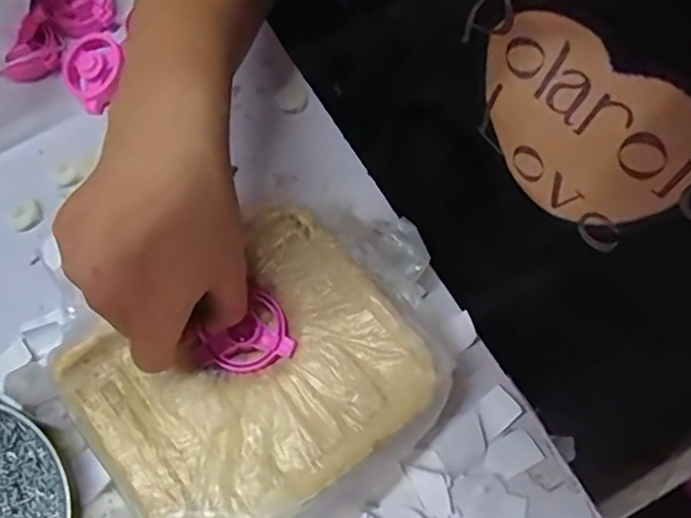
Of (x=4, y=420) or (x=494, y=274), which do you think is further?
(x=494, y=274)

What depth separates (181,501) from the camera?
0.910 ft

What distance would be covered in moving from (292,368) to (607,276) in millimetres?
196

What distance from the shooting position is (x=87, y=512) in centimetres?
28.8

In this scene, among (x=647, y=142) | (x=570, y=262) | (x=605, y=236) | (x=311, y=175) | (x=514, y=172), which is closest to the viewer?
(x=647, y=142)

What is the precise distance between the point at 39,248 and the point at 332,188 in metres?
0.198

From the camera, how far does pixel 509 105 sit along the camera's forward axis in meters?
0.271

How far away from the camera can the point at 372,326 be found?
0.313 metres

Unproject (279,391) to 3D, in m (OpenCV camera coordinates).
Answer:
(-0.036, 0.074, 0.304)

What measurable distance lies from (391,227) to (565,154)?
0.104m

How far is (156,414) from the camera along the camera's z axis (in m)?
0.295

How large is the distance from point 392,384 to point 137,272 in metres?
0.148

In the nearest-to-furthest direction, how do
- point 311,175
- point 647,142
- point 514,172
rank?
point 647,142, point 514,172, point 311,175

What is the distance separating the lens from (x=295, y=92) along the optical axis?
41.2 cm

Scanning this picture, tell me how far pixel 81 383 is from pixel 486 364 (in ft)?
0.766

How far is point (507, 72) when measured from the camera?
26.4cm

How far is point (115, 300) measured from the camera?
24.6 cm

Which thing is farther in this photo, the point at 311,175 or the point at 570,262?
the point at 311,175

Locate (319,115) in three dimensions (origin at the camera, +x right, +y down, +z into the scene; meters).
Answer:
(-0.019, -0.100, 0.406)

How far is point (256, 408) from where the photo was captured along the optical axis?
0.988 ft

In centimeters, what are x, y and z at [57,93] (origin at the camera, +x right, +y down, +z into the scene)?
(-21.2, -12.0, 41.0)

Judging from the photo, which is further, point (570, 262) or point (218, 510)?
point (570, 262)

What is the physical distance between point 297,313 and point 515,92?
15.8 centimetres
